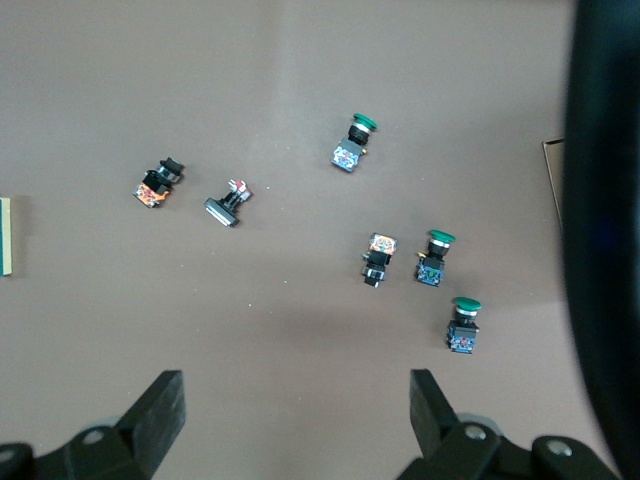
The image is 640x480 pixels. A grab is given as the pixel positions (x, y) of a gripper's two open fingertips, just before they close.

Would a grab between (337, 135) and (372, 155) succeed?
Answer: Yes

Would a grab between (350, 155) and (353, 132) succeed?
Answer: No

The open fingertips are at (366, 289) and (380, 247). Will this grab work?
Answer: No

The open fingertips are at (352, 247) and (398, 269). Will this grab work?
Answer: Yes

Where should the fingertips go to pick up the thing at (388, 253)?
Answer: [[357, 252], [393, 265]]

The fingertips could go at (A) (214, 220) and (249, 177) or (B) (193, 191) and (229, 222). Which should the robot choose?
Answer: A

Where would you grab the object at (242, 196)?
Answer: [[209, 190], [248, 218]]

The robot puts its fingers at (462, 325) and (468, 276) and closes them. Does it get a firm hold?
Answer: No

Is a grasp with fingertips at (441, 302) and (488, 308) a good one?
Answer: Yes

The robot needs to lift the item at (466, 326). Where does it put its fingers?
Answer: [[443, 320], [479, 326]]

